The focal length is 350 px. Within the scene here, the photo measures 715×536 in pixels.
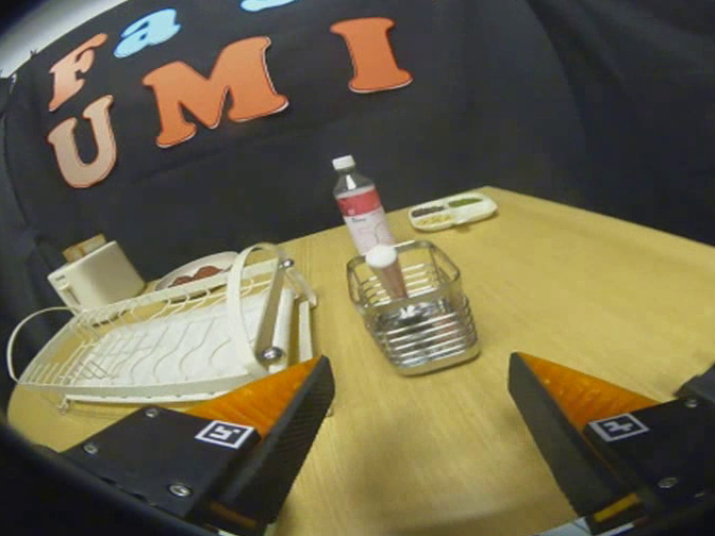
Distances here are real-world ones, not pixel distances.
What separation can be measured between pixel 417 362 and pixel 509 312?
105 millimetres

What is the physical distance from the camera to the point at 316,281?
50.2 centimetres

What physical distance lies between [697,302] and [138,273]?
43.60 inches

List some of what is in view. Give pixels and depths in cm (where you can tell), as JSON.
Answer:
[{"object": "upright clear bottle", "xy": [361, 208]}, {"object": "pale divided tray", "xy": [452, 213], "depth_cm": 57.2}, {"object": "white wire dish rack", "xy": [165, 346]}, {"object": "square metal wire basket", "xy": [416, 318]}]

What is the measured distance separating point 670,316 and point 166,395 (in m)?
0.422

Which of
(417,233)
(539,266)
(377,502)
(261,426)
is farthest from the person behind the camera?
(417,233)

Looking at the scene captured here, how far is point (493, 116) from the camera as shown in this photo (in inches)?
28.70

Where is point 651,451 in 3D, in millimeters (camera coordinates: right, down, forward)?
(68, 55, 50)

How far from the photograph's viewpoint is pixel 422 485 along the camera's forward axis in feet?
0.513

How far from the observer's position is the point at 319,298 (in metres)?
0.443

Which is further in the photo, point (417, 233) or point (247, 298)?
point (417, 233)

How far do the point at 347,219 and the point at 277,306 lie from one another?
0.222 m

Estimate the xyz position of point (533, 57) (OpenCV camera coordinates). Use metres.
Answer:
(0.435, -0.620, 0.654)

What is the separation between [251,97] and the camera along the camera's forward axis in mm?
682

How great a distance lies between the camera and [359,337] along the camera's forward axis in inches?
12.99

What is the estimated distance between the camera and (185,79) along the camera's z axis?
2.114 ft

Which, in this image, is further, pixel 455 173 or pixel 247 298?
pixel 455 173

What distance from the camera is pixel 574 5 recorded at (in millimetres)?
481
